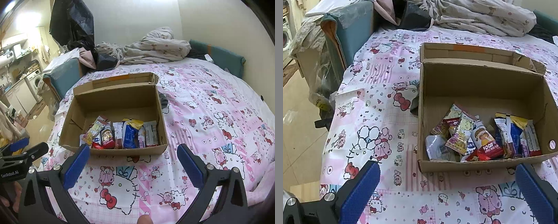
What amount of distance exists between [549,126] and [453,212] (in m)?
0.268

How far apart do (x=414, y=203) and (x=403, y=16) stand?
0.906 metres

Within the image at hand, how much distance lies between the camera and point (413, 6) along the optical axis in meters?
0.844

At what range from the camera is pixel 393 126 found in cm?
35.9

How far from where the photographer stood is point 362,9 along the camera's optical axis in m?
0.558

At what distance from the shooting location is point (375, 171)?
10.5 cm

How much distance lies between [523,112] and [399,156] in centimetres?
31.5

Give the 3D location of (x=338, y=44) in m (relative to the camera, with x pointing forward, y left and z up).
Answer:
(0.444, 0.276, 0.217)

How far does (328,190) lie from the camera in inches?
9.92

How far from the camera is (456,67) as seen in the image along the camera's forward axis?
294mm

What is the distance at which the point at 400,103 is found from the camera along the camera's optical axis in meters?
0.405

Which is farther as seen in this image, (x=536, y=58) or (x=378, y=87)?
(x=536, y=58)

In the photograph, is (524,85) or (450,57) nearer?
(524,85)

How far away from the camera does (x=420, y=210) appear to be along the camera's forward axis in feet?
0.753

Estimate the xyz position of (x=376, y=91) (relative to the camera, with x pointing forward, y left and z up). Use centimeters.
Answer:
(43.3, 12.4, 5.6)

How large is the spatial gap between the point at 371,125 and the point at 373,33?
2.323 feet

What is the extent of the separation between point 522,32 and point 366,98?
114.2 centimetres

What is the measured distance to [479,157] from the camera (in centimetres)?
24.9

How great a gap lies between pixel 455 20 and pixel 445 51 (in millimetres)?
617

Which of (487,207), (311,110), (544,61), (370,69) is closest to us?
(487,207)

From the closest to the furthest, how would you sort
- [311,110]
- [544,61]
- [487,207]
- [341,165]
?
1. [487,207]
2. [341,165]
3. [544,61]
4. [311,110]

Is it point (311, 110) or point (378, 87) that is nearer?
point (378, 87)

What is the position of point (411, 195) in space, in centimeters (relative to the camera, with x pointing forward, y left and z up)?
(24.9, 1.9, -14.2)
